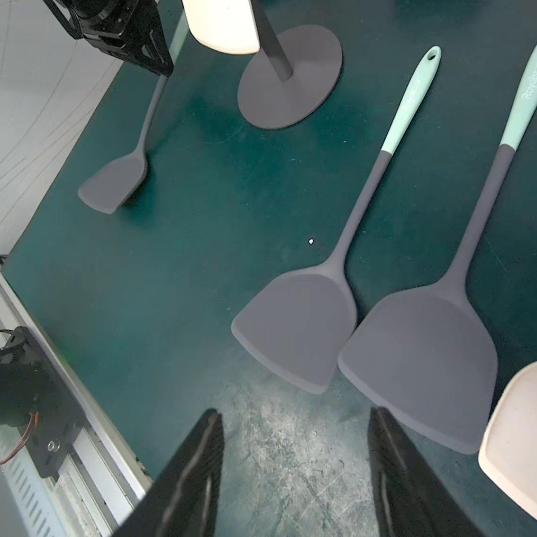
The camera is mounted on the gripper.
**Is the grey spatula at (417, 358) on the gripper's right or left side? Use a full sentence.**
Relative to the end effector, the grey spatula at (417, 358) falls on the right.

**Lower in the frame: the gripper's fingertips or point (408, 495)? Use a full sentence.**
In the frame, point (408, 495) appears lower than the gripper's fingertips.

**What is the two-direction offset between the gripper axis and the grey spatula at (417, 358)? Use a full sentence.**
The sideways and vertical offset from the gripper's axis to the grey spatula at (417, 358) is 3.3 inches to the right and 2.8 inches down.

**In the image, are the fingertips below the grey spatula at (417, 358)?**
Yes.

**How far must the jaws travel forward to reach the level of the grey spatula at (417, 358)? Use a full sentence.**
The approach depth from the fingertips to the grey spatula at (417, 358) is about 3.9 inches.

